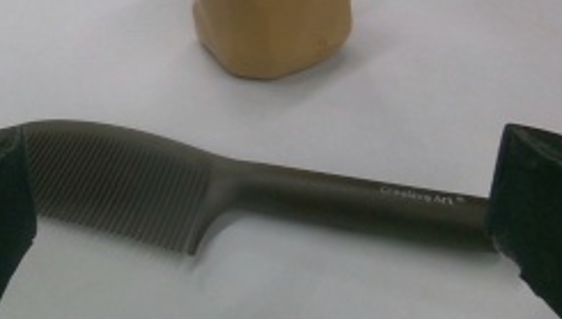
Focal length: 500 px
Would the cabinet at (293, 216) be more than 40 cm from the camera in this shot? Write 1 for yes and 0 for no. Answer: not in frame
Find the depth of the surface at (276, 10). In centimeters, please. A rough figure will do. Answer: 23 cm
Give a pixel on the comb, and its distance along the optical axis in centimeters. Answer: (228, 189), 19 cm
Is the camera more than 10 cm away from the surface at (157, 111)? Write 1 for yes and 0 for no. Answer: 1
